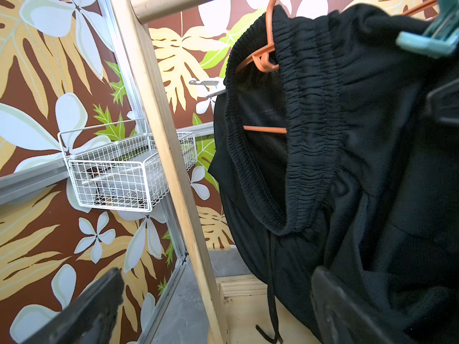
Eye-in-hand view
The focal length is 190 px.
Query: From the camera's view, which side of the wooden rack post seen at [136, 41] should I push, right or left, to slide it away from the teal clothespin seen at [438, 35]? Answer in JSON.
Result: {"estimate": "right"}
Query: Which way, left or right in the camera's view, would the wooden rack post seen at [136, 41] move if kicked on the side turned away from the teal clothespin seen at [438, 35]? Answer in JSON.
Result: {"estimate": "right"}
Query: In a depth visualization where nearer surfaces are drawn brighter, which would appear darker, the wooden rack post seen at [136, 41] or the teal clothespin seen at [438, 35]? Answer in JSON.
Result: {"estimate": "the wooden rack post"}
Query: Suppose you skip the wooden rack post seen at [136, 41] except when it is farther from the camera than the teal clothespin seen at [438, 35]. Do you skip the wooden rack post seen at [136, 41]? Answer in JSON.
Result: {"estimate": "no"}
